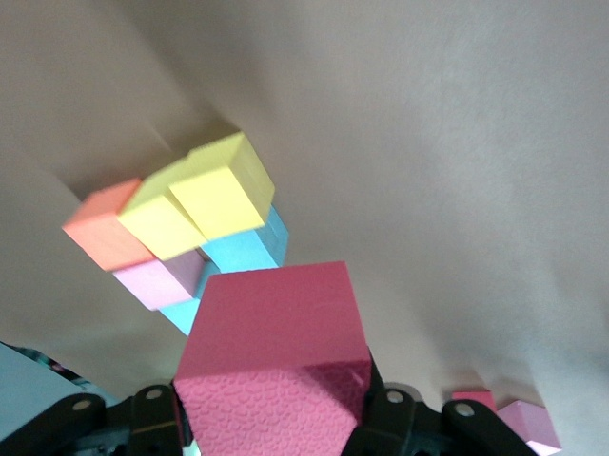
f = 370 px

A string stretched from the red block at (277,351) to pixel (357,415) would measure 1.3in.
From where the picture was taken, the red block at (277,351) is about 4.6in away.
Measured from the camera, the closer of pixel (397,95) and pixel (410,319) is pixel (397,95).
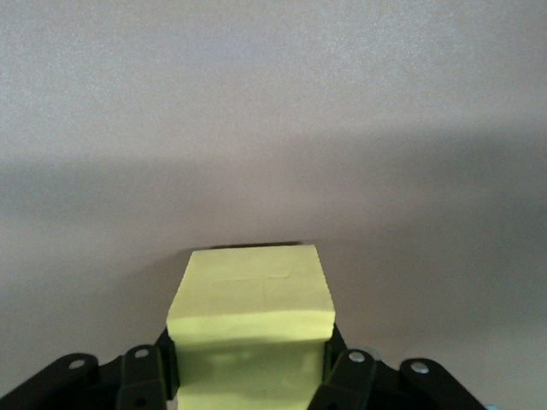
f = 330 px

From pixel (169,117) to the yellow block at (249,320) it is 4.1in.
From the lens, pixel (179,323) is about 4.8in away.
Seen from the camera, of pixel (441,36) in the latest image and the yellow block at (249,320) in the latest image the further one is pixel (441,36) in the latest image.
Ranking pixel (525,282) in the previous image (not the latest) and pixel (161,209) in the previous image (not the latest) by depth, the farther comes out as pixel (525,282) in the previous image (not the latest).
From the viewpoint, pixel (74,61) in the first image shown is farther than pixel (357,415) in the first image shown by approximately 7.1in.
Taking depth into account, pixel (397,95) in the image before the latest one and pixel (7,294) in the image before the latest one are 23.2in apart.
